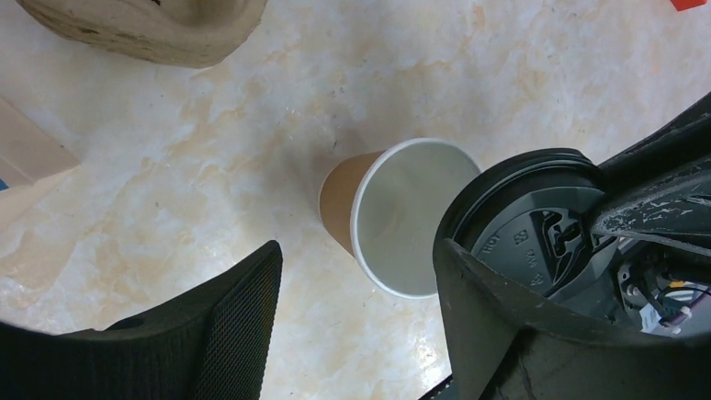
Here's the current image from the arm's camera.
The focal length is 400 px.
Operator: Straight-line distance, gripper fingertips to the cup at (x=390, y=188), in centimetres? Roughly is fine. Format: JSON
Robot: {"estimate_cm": 14}
